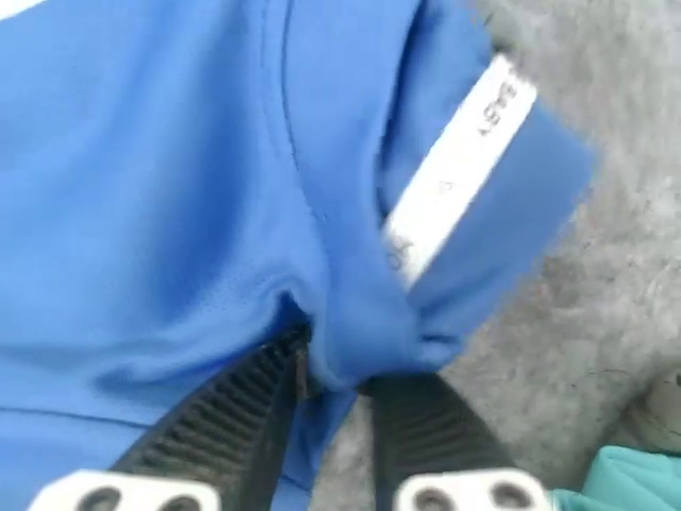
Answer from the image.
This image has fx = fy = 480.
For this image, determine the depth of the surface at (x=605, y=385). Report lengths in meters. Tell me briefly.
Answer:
Around 0.131 m.
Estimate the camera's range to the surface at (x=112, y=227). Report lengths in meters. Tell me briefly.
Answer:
About 0.117 m from the camera.
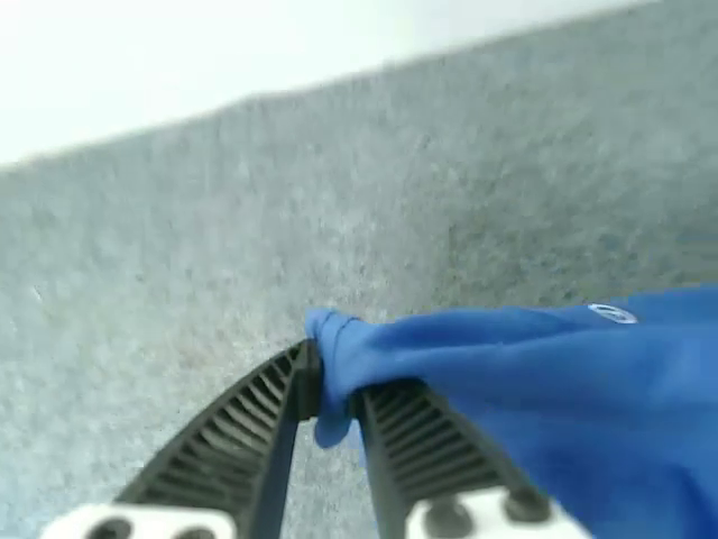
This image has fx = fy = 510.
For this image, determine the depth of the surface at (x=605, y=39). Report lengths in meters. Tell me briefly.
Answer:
Around 0.363 m.
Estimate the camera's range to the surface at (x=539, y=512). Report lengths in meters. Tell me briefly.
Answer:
About 0.073 m from the camera.
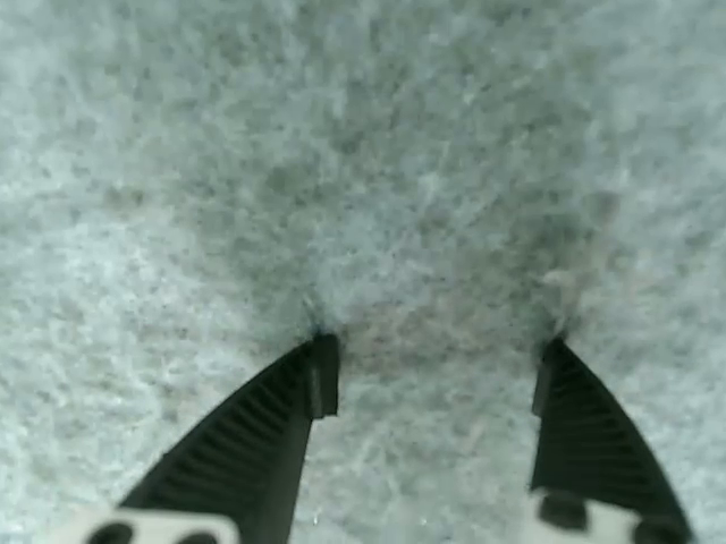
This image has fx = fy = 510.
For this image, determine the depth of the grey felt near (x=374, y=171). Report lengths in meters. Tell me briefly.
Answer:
Around 0.106 m.
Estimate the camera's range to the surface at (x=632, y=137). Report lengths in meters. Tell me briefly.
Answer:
About 0.101 m from the camera.
